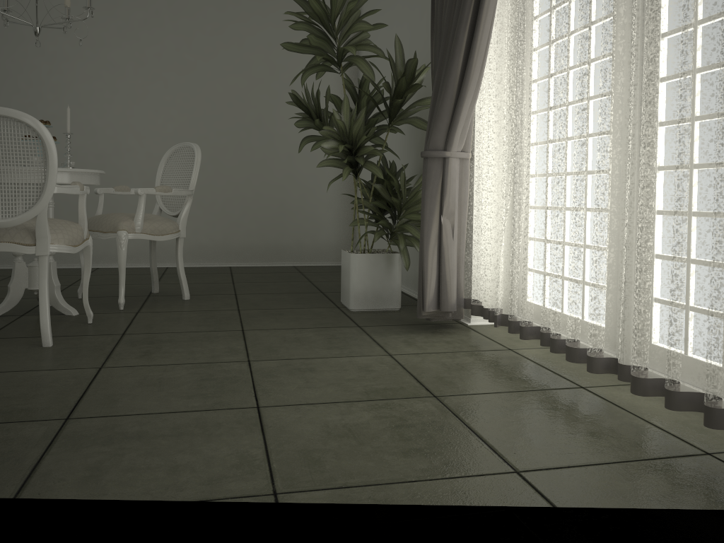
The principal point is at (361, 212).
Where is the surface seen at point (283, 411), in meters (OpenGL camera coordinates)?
(-0.25, -0.65, -2.03)

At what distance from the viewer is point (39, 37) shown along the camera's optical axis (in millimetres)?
5675

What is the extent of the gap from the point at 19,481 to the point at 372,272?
8.21 feet

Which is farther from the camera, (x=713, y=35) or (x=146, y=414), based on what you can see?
(x=146, y=414)

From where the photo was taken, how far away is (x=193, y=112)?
600 cm

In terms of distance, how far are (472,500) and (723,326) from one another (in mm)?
813

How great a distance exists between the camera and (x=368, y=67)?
359 cm

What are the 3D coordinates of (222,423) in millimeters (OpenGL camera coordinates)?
(-427, -646, -1908)

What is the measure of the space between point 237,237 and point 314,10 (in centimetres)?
305

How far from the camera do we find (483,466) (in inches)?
64.3

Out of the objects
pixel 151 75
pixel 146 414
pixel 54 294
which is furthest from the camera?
pixel 151 75

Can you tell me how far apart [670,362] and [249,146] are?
4.88 metres

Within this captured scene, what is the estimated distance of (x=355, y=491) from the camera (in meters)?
1.49

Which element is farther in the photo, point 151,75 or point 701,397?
point 151,75

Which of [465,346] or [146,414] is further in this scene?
[465,346]

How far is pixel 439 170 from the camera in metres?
3.23

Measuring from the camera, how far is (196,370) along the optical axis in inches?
97.8

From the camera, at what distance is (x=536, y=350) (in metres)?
2.90

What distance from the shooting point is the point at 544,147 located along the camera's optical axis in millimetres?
2660

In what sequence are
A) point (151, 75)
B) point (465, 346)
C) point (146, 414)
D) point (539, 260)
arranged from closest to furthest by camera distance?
point (146, 414) → point (539, 260) → point (465, 346) → point (151, 75)

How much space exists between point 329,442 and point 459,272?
5.57ft

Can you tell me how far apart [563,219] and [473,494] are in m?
1.25

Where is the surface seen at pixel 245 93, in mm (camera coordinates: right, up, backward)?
(-1138, 1162, -6107)
